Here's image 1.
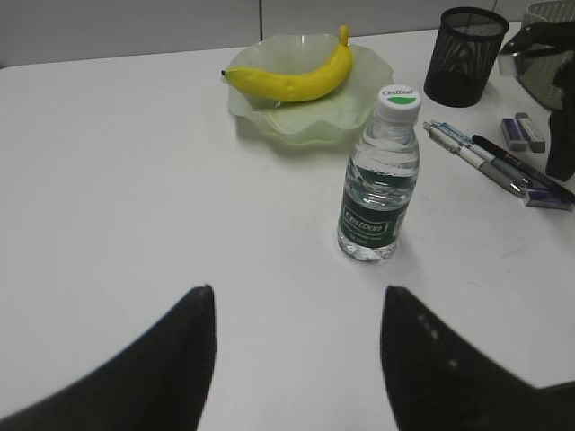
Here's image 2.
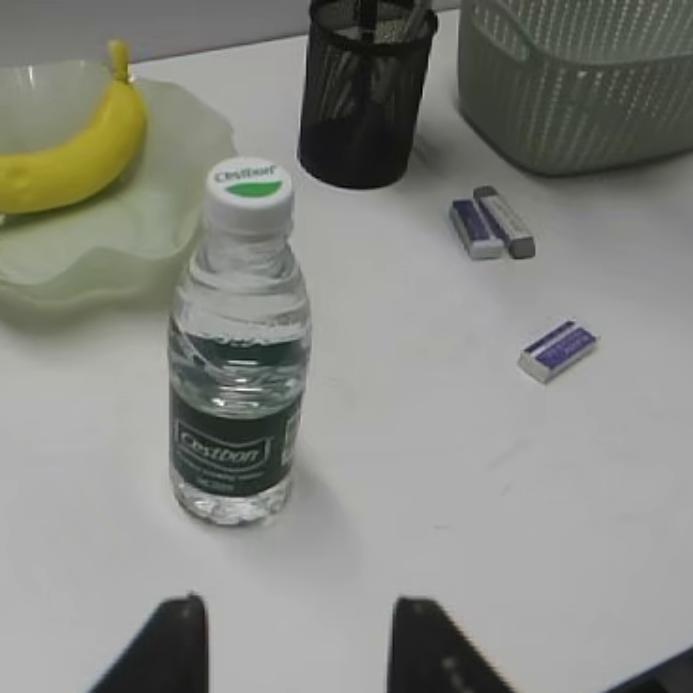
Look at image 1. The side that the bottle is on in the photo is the right.
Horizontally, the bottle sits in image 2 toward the left.
